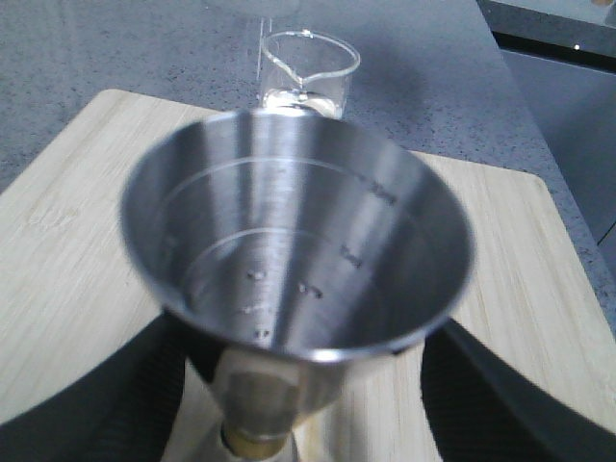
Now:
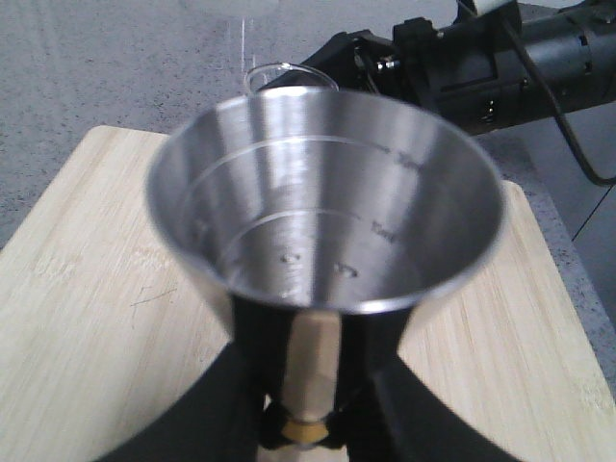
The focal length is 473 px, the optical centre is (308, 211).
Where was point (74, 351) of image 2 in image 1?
[63, 303]
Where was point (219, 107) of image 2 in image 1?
moved
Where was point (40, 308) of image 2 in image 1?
[31, 257]
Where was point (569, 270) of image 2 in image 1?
[591, 269]
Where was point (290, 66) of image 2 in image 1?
[310, 34]
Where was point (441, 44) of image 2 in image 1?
moved
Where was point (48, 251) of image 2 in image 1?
[45, 203]
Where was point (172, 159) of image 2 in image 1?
moved
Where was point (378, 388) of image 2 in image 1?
on the gripper
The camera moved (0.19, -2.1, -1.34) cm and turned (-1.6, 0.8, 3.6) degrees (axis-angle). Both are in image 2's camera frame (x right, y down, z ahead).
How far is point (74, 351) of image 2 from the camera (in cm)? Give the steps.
In image 1: (63, 303)
Lens distortion: small
Without the rotation = (63, 303) rotated by (1.6, -0.8, -3.6) degrees = (62, 305)
Disparity in y = 305 - 351 = -46 px
Pixels from centre = 305 - 211 = 94 px
Depth = (focal length * move down - pixels from centre * move ahead) / disparity = (473 * (-2.1) - 94 * (-1.34)) / (-46) = (-993.3 - (-125.96)) / (-46) = -867.34 / (-46) = 18.9 cm
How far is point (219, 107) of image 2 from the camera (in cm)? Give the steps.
In image 1: it moved, so can't triangulate
Depth by eye: about 8.3 cm
